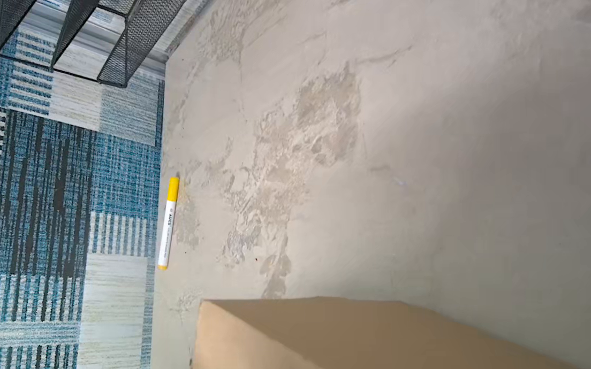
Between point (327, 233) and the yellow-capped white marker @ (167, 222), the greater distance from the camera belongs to the yellow-capped white marker @ (167, 222).
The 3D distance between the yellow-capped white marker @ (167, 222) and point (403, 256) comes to 40.2 centimeters.
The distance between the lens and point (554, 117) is 21.9 centimeters.
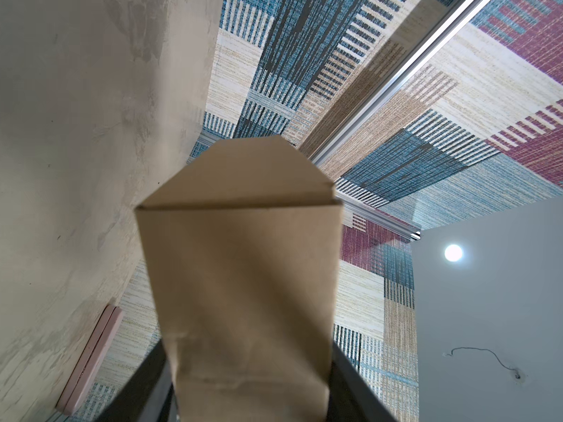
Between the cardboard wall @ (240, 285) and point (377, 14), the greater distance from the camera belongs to point (377, 14).
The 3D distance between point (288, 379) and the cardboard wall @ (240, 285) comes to 3.4 centimeters.
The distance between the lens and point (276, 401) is 7.5 centimeters.
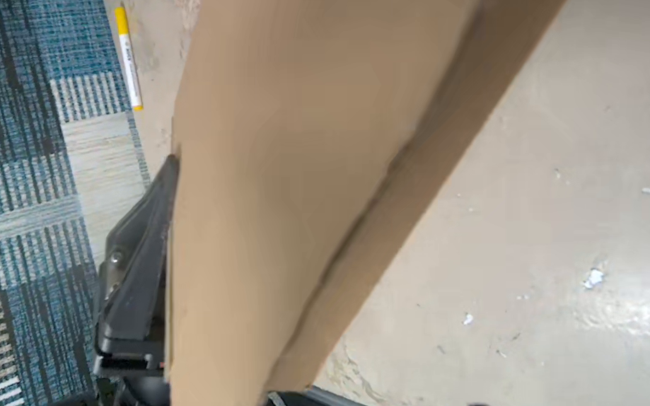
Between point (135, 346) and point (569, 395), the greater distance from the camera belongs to point (569, 395).
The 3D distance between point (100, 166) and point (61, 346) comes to 27.0 centimeters.
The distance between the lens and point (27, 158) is 66.8 centimeters.
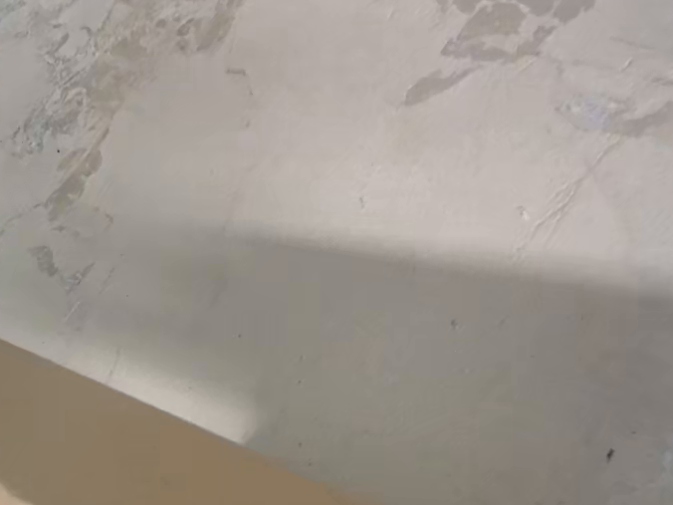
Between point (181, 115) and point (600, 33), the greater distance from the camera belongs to point (181, 115).
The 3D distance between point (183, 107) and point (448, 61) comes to 17.7 centimeters.
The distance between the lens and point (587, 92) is 32.0 centimeters.
